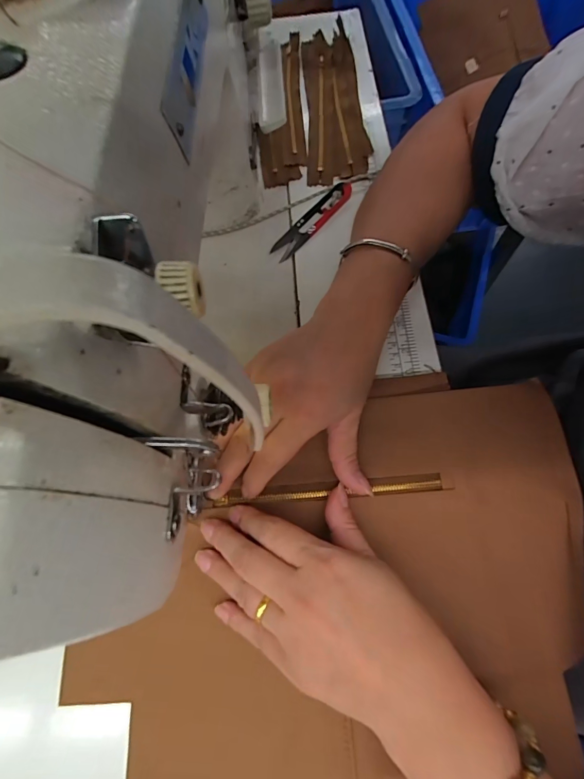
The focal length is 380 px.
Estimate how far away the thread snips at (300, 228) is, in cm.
37.1
